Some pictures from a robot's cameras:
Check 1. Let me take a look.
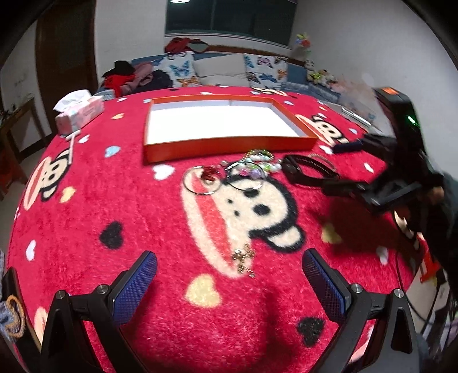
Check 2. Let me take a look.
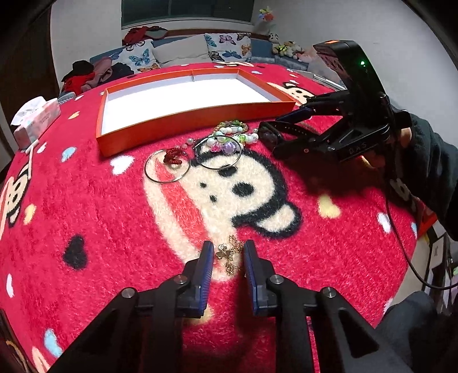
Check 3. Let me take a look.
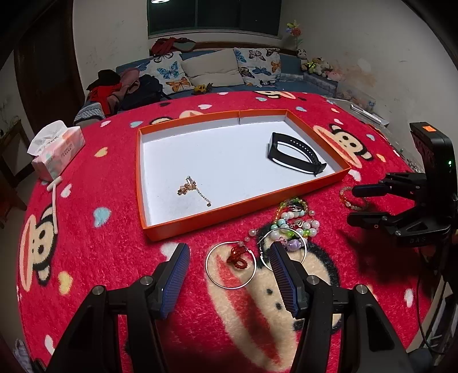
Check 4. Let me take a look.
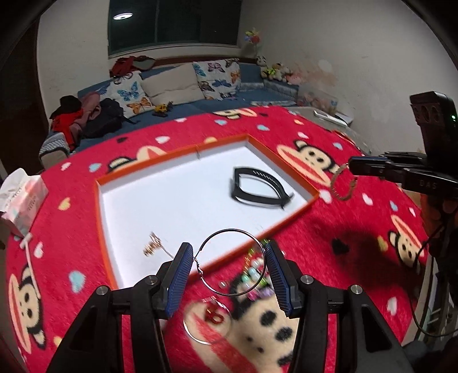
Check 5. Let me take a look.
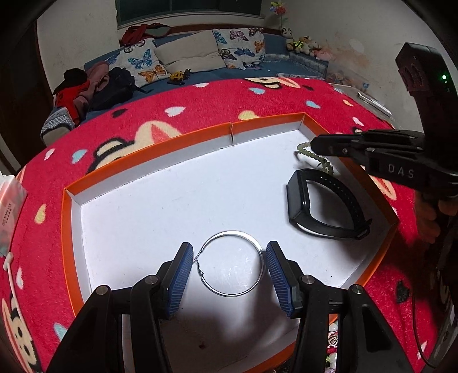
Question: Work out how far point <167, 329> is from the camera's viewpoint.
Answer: 96mm

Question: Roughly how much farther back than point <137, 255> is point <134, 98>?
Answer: 792mm

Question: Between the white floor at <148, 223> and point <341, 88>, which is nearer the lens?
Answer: The white floor at <148, 223>

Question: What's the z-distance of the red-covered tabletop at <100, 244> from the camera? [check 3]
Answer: 163mm

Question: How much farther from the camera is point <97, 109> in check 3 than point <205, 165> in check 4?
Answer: 514mm

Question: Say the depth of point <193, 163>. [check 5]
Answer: 174mm

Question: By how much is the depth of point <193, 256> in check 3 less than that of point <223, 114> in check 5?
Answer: 67mm

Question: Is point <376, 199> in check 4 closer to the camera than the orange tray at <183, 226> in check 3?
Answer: No

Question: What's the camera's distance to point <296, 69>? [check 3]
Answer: 1717mm

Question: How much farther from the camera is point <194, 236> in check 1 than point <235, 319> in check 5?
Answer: 64mm

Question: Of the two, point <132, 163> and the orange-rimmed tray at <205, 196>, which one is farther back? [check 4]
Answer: Point <132, 163>

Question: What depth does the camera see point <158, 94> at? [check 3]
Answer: 1066mm

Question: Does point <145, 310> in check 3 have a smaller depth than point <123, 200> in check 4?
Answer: Yes

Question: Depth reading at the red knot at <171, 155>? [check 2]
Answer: 167mm

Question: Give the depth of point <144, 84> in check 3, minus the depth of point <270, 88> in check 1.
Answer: -615mm

